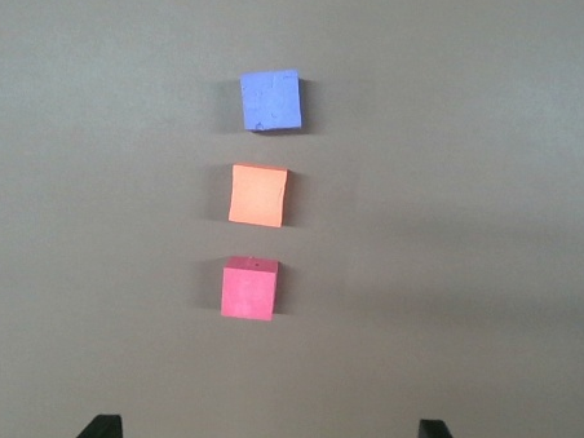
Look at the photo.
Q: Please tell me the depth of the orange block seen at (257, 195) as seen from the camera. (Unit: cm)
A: 56.5 cm
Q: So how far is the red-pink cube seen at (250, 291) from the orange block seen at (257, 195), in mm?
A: 111 mm
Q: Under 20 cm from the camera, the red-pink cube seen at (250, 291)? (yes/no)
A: no
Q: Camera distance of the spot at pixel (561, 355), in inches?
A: 25.4 in
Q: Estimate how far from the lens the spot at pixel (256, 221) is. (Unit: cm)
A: 56.8 cm
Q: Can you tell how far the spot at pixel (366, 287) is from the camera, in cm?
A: 63.6 cm
